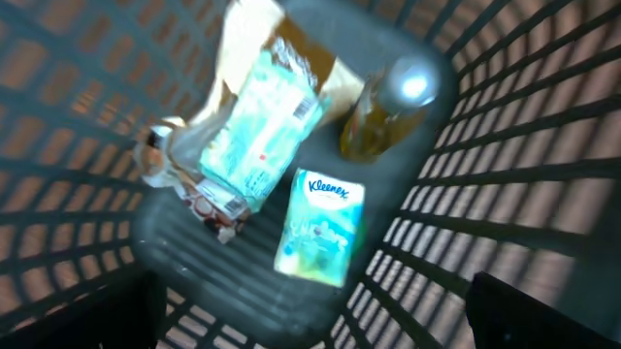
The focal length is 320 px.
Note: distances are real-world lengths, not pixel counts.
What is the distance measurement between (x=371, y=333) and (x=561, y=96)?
20.2 cm

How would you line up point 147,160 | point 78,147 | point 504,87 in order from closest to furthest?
point 78,147 < point 504,87 < point 147,160

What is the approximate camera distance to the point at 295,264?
219 mm

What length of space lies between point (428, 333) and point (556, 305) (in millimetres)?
74

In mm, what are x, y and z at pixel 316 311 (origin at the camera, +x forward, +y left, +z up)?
(329, -5, -143)

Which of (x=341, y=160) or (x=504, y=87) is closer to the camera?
(x=504, y=87)

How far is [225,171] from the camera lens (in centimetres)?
28.0

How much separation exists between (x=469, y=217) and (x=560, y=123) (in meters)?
0.074

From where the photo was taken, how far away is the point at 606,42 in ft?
0.569

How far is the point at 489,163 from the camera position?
8.57 inches

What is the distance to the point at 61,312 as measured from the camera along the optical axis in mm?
65

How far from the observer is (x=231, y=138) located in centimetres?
27.7

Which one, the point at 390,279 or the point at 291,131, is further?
the point at 291,131

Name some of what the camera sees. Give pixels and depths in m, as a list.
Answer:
- tissue pack (320, 228): 0.220 m
- basket (505, 145): 0.211 m

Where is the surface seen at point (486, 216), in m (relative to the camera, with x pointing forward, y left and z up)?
(0.188, -0.105, -0.025)

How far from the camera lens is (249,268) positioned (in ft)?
1.085

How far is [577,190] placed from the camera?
13.9cm

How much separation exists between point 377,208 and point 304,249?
0.468ft
